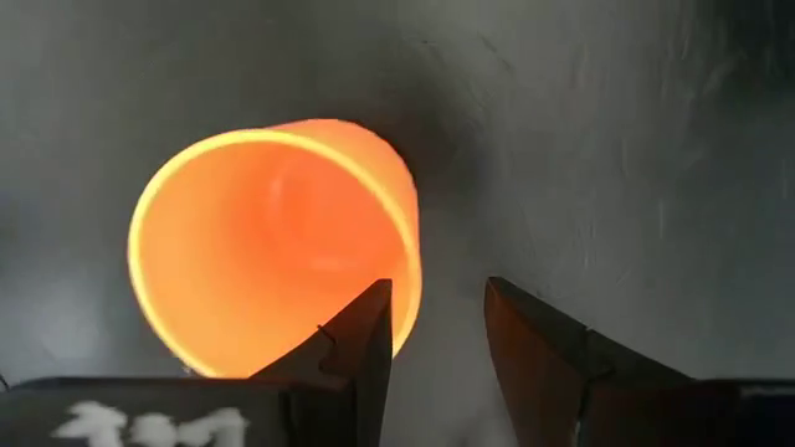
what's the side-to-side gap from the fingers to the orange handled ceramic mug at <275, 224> Left by 69 mm
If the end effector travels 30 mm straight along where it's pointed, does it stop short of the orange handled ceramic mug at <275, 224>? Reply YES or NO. YES
